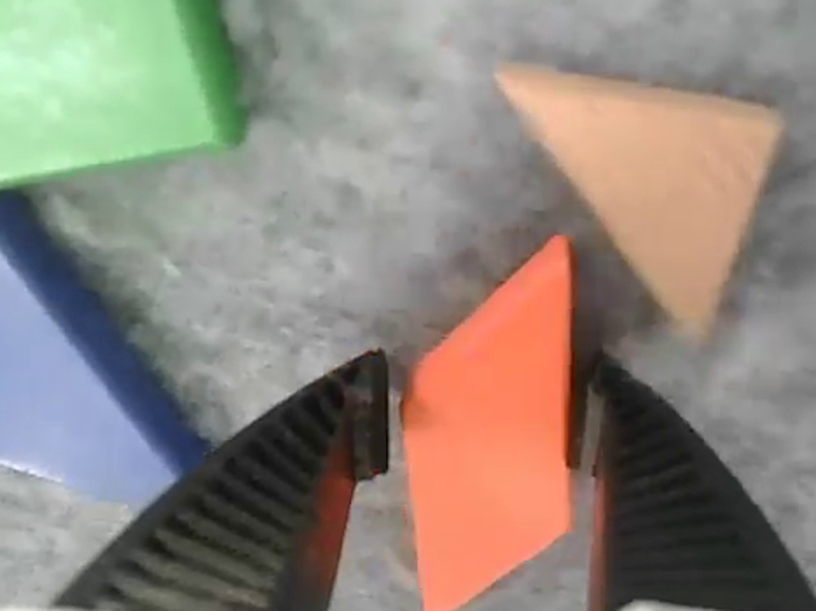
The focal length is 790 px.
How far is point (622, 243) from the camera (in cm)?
10.3
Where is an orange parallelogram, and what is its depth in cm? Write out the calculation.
Position in the image: (491, 437)
Edges: (404, 429), (566, 432)
Apparent size = √((566 - 404)² + (432 - 429)²) = 162 px
True size ≈ 2.3 cm
Depth = focal length · true size / apparent size = 790 · 2.3 / 162 = 11.2 cm
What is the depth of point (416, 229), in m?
0.110
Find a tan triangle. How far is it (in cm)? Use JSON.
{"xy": [654, 175], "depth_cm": 9.8}
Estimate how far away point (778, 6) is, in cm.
9.3
